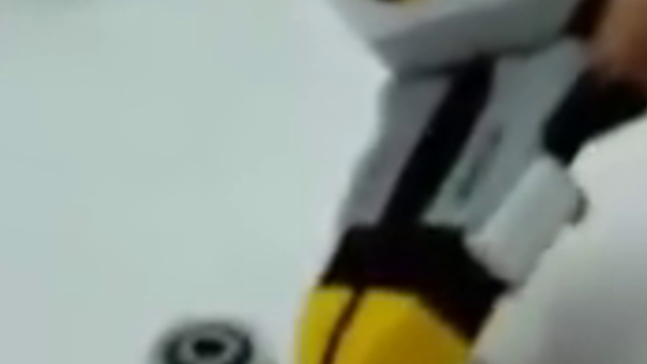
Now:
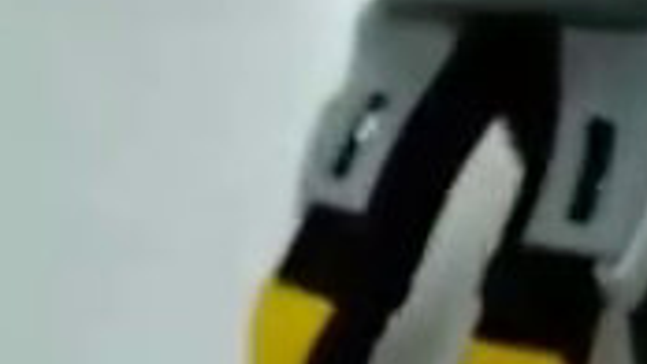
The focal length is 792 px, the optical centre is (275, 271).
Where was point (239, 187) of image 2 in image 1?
hidden
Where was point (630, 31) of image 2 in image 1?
moved
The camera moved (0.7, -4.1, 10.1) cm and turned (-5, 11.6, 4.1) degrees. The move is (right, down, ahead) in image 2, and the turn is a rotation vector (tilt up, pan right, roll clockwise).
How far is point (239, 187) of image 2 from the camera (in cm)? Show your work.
In image 1: hidden, so can't triangulate
Depth ~ 27.9 cm
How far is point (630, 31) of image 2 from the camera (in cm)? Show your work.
In image 1: it moved, so can't triangulate
Depth ~ 16.4 cm
